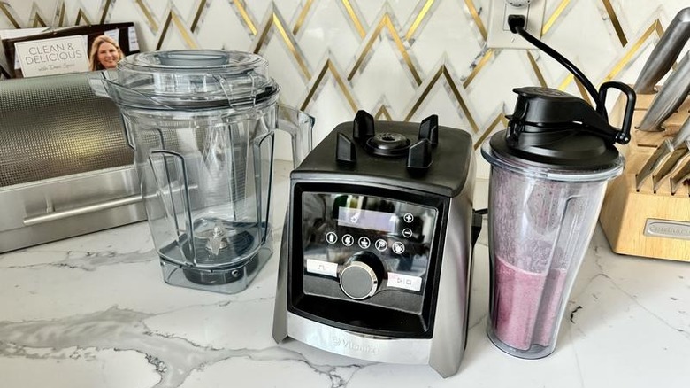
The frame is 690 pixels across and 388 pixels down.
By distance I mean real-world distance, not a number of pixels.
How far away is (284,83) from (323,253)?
0.53 meters

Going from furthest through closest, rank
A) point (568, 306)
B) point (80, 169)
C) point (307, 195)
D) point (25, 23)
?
point (25, 23), point (80, 169), point (568, 306), point (307, 195)

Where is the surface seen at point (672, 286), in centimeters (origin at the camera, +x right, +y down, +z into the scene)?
(44, 13, 71)

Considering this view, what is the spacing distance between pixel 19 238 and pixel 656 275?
3.07 ft

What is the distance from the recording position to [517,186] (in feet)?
1.72

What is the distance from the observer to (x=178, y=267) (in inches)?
28.5

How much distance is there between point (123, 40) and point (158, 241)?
0.47 m

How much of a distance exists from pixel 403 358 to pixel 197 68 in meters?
0.41

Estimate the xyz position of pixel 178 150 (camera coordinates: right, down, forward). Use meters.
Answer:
(-0.23, -0.06, 0.73)

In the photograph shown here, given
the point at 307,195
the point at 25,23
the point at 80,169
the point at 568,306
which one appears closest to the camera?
the point at 307,195

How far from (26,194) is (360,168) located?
1.77 feet

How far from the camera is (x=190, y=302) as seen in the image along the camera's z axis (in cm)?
68

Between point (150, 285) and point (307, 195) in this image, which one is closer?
point (307, 195)

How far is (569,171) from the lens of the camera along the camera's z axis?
0.48 m

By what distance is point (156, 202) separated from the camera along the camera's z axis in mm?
742

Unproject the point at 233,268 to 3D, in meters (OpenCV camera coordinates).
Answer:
(-0.15, 0.10, 0.71)

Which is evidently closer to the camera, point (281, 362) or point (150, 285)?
point (281, 362)

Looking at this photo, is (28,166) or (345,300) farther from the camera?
(28,166)

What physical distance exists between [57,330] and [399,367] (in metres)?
0.41

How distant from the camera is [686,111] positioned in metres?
0.78

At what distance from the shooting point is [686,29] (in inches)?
26.4

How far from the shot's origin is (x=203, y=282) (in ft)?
2.33

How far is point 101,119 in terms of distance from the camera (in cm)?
83
